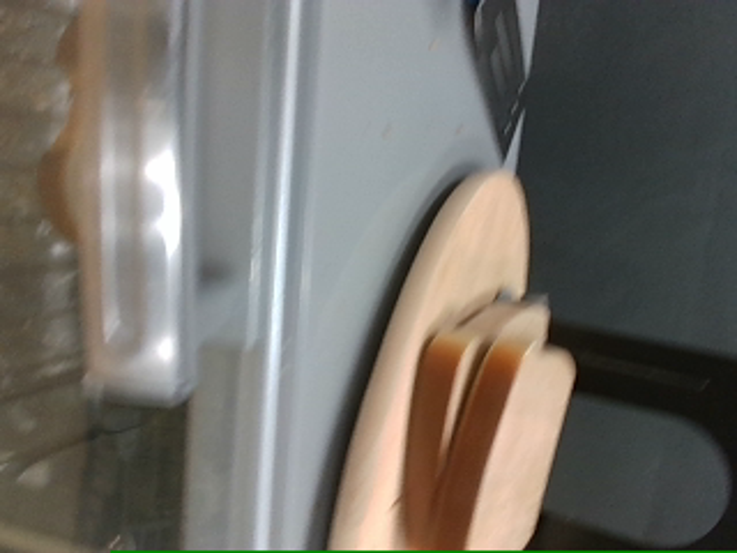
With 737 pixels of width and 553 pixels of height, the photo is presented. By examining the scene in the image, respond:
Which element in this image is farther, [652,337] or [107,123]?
[652,337]

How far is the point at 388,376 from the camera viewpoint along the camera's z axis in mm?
217

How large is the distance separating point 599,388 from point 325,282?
164mm

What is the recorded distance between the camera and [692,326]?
0.439 m

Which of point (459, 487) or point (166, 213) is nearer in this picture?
point (166, 213)

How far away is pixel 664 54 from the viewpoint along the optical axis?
444mm

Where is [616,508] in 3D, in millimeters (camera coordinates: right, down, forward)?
(157, 155, 471)

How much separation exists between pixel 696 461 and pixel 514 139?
0.839 ft

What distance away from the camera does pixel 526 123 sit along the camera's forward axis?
488 millimetres

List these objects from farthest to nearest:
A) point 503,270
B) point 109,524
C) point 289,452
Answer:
point 503,270 → point 109,524 → point 289,452

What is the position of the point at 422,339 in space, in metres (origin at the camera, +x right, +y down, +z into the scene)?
(0.014, 0.021, 0.227)

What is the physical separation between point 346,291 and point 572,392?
152 millimetres

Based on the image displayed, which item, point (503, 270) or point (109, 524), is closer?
point (109, 524)

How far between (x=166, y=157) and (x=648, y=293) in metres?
0.383

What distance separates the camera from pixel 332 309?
0.688 feet

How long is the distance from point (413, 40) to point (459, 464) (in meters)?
0.134

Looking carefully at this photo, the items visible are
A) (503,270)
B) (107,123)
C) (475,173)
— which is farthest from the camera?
(503,270)

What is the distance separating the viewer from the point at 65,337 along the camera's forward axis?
13.36 inches

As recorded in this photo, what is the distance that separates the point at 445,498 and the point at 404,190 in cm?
10.0

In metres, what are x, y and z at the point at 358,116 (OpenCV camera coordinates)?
(-0.006, -0.046, 0.205)

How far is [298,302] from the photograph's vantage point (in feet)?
0.638

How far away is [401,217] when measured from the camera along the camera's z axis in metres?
0.238

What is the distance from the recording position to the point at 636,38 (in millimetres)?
452
